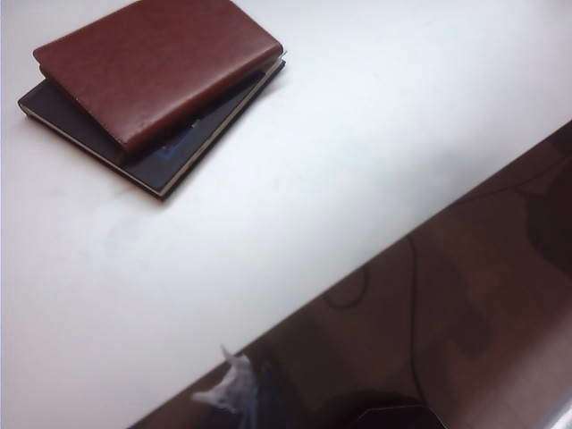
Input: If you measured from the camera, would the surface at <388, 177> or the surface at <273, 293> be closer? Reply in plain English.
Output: The surface at <273, 293> is in front.
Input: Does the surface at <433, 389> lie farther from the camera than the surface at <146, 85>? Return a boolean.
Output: True
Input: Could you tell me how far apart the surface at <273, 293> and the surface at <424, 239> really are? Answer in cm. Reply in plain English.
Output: Around 101 cm, point to point.
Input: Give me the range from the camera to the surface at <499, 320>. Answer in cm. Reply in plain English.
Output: Looks like 123 cm.
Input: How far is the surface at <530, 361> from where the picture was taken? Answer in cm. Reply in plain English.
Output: Looks like 119 cm.
